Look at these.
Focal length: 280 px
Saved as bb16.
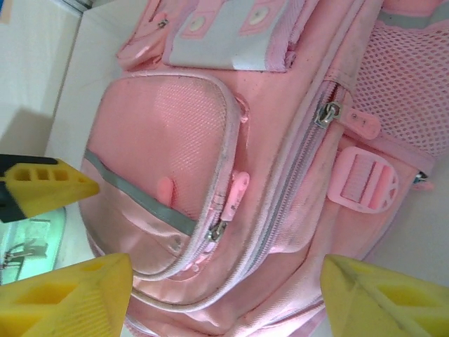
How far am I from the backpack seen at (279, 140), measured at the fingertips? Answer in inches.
roughly 3.1 inches
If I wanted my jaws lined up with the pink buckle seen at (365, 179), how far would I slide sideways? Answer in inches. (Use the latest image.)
right: 3.0 inches
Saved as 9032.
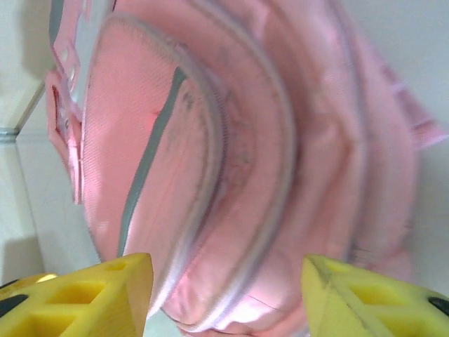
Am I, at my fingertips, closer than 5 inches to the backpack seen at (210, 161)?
yes
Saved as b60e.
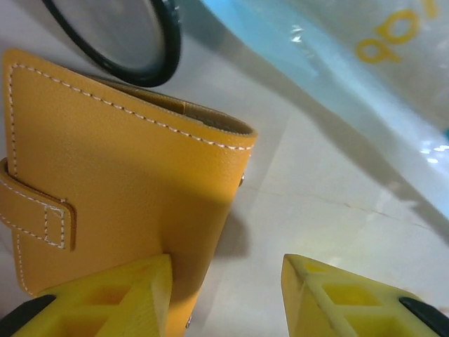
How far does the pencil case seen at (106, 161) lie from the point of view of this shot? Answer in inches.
roughly 3.1 inches
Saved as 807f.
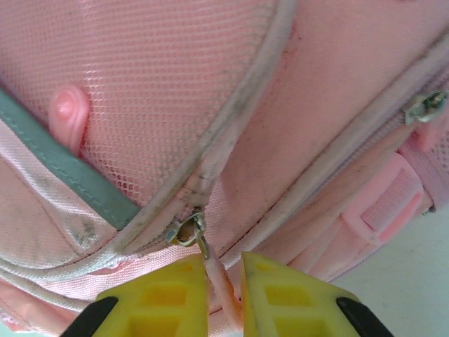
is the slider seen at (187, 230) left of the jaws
yes
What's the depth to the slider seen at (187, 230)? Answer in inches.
roughly 3.3 inches
